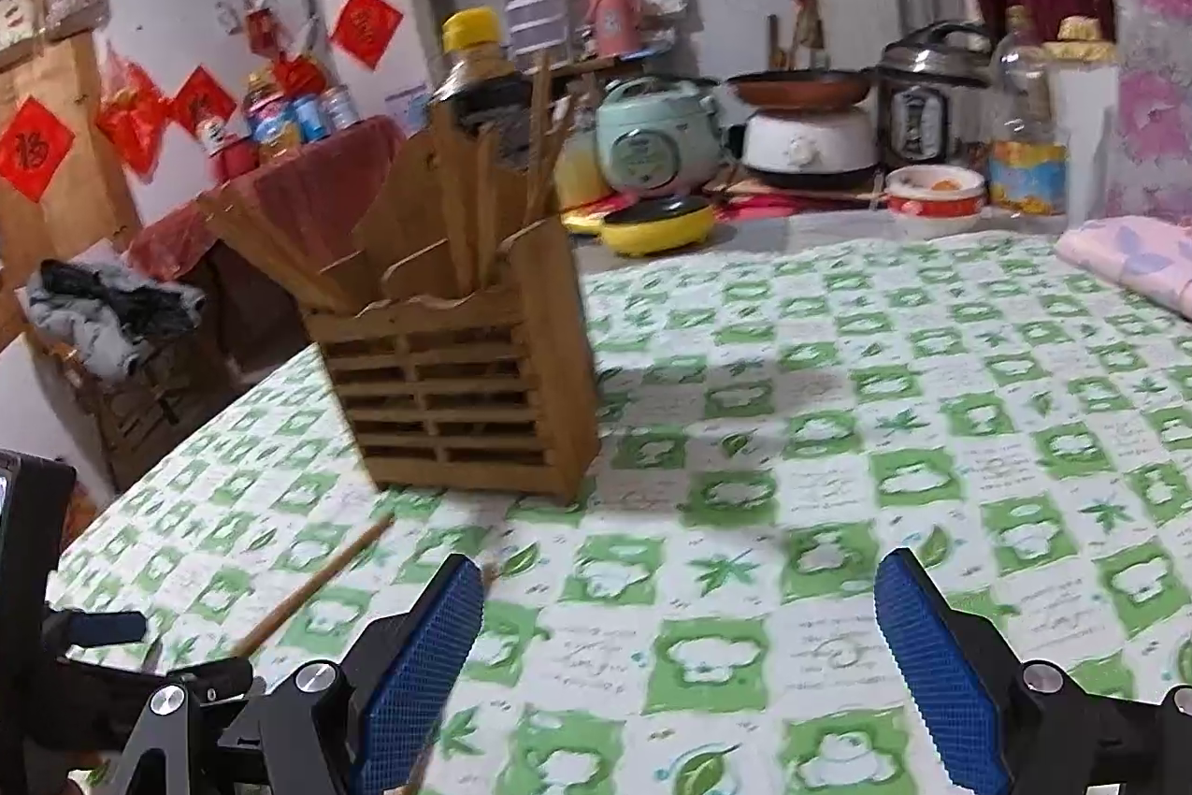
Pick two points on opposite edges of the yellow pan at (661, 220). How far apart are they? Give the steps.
Actual span: about 15.3 cm
Opposite edges: (598, 235), (715, 217)
Span in pixels = sqrt((715 - 598)^2 + (235 - 217)^2) = 118 px
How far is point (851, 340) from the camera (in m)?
0.406
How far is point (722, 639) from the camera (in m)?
0.208
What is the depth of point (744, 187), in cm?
93.6
